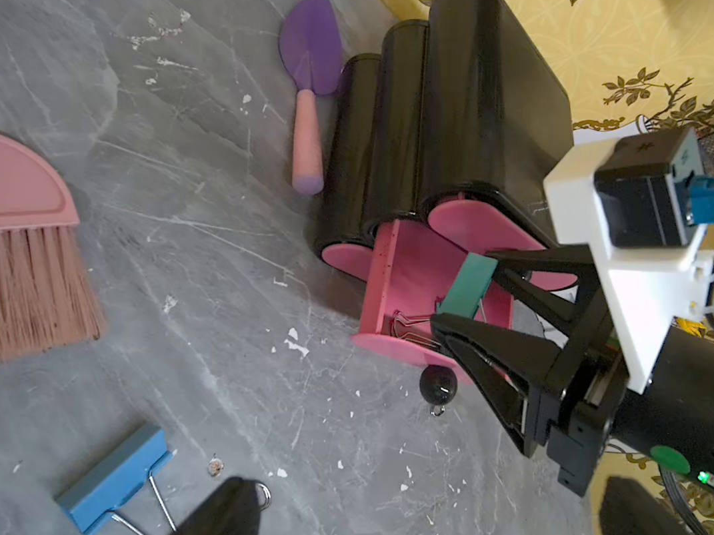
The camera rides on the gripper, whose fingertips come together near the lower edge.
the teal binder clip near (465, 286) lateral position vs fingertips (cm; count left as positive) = -2.5
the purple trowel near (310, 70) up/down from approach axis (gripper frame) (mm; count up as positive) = 39
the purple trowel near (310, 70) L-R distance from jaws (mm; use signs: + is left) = 108
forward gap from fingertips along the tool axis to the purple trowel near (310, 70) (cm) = 39.6
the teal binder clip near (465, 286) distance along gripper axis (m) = 0.158
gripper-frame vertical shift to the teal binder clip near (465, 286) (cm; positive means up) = -4.5
